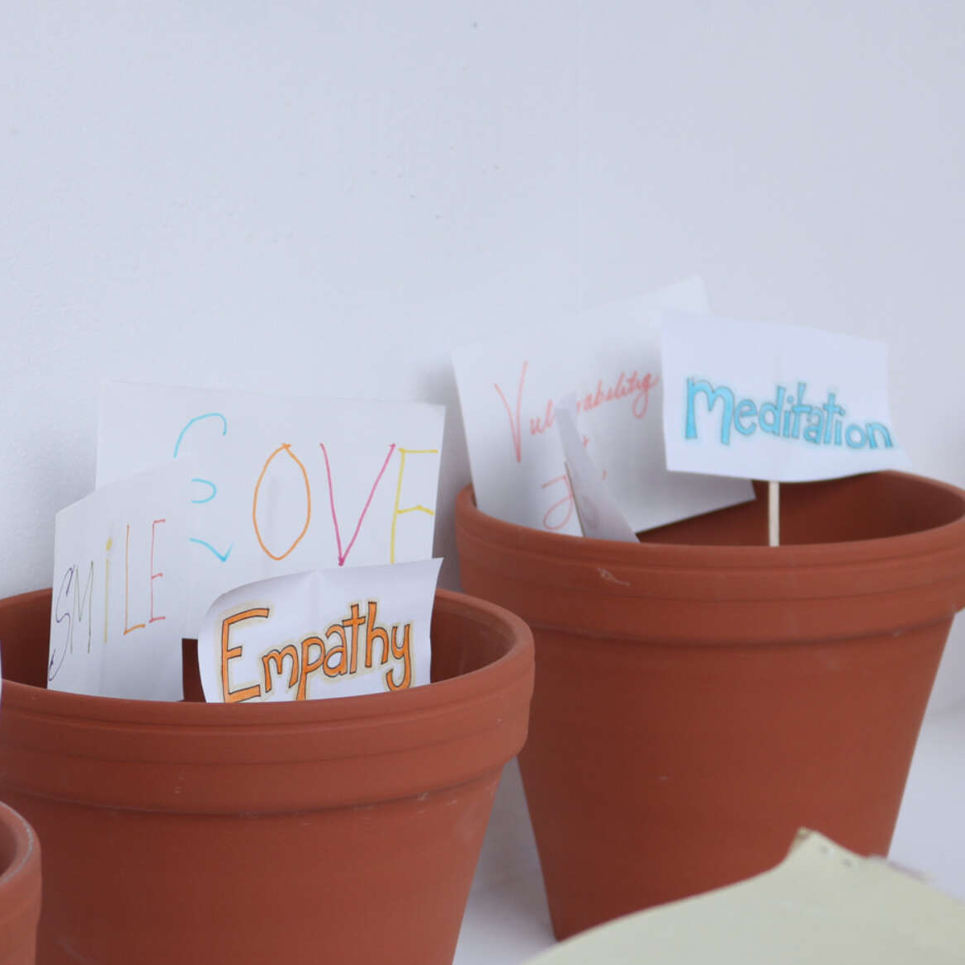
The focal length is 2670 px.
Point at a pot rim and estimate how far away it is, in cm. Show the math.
Location: (286, 711)
Edge pixels: (6, 699), (528, 664)
Size in the image = sqrt((528 - 6)**2 + (699 - 664)**2) = 523 px
True size ~ 13.5 cm
Depth = focal length * true size / size in the image = 2670 * 13.5 / 523 = 68.9 cm
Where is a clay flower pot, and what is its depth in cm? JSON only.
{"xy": [245, 884], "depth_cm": 69.6}
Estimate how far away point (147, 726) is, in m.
0.681
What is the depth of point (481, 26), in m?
0.920
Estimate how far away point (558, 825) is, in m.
0.902
